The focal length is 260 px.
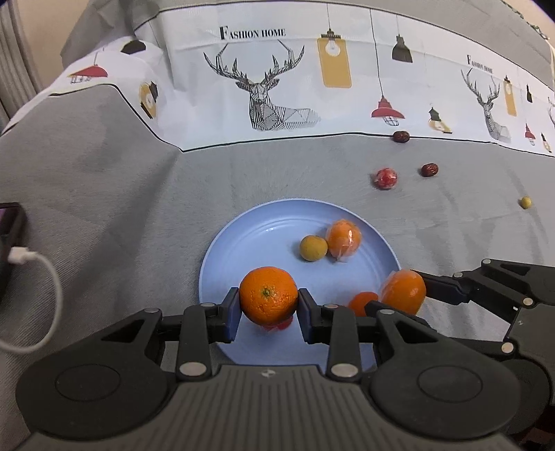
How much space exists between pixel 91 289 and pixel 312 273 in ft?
0.675

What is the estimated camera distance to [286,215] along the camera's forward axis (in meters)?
0.288

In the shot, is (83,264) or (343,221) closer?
(83,264)

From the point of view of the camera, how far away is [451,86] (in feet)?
1.432

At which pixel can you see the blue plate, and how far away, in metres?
(243,239), 0.270 metres

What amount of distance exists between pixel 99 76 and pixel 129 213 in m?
0.230

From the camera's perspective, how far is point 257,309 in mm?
130

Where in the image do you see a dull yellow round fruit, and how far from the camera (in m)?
(313, 247), 0.257 m

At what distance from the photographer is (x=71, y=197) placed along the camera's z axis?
158mm

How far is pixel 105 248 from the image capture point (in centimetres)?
18.5

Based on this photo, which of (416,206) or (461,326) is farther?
(416,206)

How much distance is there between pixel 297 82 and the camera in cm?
42.6

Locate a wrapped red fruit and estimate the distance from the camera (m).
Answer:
[385,178], 0.331 m

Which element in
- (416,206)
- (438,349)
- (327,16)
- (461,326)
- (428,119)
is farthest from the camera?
(428,119)

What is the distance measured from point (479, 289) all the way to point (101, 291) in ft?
0.929

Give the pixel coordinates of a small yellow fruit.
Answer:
[526, 202]

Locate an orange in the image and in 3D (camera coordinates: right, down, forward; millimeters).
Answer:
(268, 299), at (-1, 35, 131)

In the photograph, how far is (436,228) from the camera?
0.967ft

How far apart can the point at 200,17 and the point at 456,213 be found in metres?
0.546

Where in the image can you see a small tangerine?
(363, 303)

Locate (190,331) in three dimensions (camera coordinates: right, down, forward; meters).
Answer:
(-0.027, 0.034, 0.080)

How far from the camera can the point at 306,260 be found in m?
0.266

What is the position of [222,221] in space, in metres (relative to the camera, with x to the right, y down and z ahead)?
(-0.056, -0.012, 0.298)
